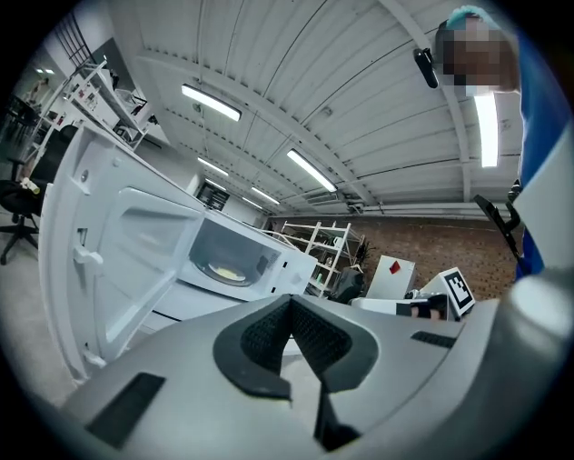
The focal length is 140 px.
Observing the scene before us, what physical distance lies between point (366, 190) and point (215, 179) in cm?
435.2

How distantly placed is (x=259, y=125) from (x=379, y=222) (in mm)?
3163

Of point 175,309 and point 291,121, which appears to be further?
point 291,121

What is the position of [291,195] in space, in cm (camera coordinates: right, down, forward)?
(16.0, -109.8, 433.6)

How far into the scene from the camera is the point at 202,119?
236.8 cm

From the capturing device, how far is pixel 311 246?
334.7 cm

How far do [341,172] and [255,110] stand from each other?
6.254ft

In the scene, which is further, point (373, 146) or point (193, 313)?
point (373, 146)

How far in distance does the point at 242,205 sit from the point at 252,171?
1185 millimetres

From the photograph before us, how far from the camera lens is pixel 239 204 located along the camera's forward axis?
174.75 inches

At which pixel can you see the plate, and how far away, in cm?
(223, 271), 47.4 cm

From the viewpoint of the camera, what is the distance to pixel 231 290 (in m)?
0.41

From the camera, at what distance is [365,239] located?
9.033ft

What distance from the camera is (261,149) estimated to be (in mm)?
3001

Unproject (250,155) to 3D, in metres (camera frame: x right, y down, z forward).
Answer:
(-0.997, -2.031, 3.387)

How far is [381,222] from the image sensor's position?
2.63 metres

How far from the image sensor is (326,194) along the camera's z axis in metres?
3.41

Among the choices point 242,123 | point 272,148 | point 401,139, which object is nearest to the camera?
point 401,139
